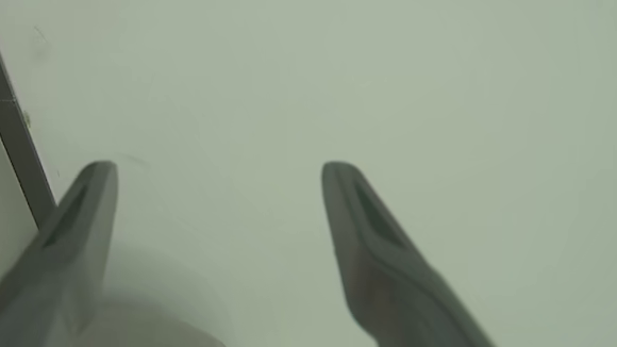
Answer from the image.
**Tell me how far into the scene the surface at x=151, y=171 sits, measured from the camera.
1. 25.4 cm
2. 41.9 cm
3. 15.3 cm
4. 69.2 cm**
4

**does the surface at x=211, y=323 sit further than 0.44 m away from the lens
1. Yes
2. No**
1

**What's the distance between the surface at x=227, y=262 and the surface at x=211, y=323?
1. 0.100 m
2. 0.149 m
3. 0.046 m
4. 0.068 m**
2

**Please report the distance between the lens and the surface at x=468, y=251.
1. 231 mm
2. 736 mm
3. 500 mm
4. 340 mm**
2

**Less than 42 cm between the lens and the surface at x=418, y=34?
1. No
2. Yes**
1

